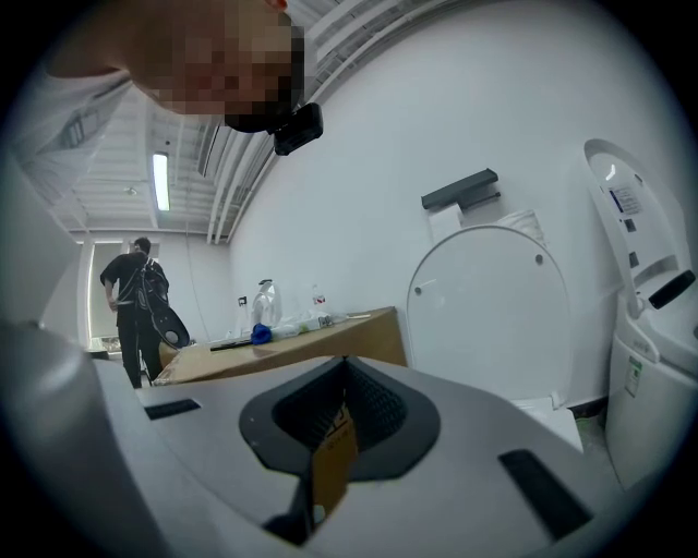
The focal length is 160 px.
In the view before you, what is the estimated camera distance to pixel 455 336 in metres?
0.336

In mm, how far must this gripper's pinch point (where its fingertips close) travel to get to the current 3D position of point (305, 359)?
316

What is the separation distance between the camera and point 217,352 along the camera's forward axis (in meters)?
0.440

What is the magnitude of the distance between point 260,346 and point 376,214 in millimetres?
769

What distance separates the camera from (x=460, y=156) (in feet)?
1.651

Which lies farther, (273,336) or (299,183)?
(299,183)

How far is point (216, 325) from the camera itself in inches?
113.65

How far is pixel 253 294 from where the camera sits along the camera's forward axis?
216.8 cm

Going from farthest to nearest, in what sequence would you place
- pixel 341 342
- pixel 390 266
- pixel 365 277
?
pixel 365 277 → pixel 390 266 → pixel 341 342

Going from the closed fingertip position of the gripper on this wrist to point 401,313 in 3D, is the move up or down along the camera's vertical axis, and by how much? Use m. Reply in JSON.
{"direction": "down", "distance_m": 0.100}

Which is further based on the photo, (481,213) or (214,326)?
(214,326)

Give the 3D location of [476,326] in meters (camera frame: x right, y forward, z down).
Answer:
(0.282, 0.309, 0.104)

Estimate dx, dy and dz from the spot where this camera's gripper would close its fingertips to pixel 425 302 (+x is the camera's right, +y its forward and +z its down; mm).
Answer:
(195, 277, 2)

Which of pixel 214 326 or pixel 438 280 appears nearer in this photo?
pixel 438 280

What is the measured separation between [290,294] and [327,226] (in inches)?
28.07

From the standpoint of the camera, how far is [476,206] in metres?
0.499

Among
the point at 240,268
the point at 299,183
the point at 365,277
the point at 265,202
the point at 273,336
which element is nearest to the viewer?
the point at 273,336

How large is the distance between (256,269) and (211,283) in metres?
2.067

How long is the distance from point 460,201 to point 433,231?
15.4cm

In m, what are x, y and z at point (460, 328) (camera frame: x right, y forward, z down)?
(0.255, 0.329, 0.112)

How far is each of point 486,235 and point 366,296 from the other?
2.073ft

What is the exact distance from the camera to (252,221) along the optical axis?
212.8cm

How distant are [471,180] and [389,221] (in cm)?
38.9

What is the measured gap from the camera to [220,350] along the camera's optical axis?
0.485 metres

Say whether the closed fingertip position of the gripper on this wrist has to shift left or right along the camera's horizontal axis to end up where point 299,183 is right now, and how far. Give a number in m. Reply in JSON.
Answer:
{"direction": "left", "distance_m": 0.431}

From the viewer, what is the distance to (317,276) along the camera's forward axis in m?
1.129

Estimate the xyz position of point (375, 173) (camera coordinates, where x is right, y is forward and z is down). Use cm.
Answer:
(13.7, 78.0, -56.4)
